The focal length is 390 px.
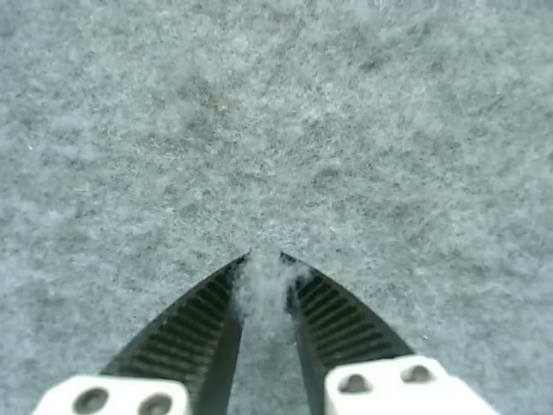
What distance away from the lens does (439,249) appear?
0.438 ft

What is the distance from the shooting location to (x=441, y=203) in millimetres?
135

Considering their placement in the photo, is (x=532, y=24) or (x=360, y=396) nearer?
(x=360, y=396)

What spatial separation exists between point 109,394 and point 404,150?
0.373 feet

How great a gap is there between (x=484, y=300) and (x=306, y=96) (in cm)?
9.3

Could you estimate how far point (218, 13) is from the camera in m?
0.144

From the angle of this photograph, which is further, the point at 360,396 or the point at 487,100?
the point at 487,100

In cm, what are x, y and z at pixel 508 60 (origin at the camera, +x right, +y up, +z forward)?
(8.2, 5.2, 13.9)

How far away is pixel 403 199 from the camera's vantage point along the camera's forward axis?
0.135m

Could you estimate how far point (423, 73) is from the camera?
0.139 m

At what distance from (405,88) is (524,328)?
0.298 feet

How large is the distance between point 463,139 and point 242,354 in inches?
4.19

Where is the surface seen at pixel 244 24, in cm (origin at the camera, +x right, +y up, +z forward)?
(-1.2, 6.6, 14.3)

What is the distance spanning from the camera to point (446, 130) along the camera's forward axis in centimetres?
13.7

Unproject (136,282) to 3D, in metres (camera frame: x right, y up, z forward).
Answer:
(-0.049, -0.027, 0.136)

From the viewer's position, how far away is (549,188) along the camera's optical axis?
5.28 inches

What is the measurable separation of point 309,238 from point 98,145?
83 mm

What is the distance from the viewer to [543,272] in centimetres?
13.2

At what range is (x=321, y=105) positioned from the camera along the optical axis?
0.458 feet

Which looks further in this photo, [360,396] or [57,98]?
[57,98]

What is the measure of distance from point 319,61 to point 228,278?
0.083 m
